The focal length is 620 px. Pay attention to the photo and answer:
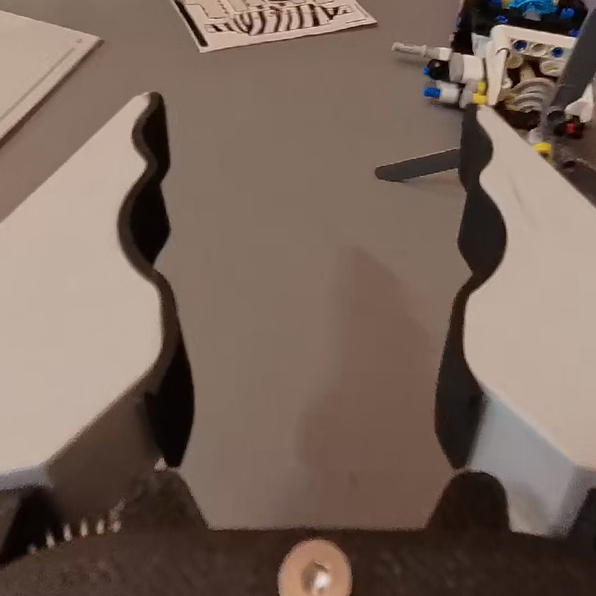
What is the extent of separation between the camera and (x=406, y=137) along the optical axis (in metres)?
0.273

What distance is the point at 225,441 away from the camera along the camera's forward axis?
189 mm

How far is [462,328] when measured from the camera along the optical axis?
0.080 m

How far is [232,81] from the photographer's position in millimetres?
283

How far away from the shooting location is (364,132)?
0.272 metres
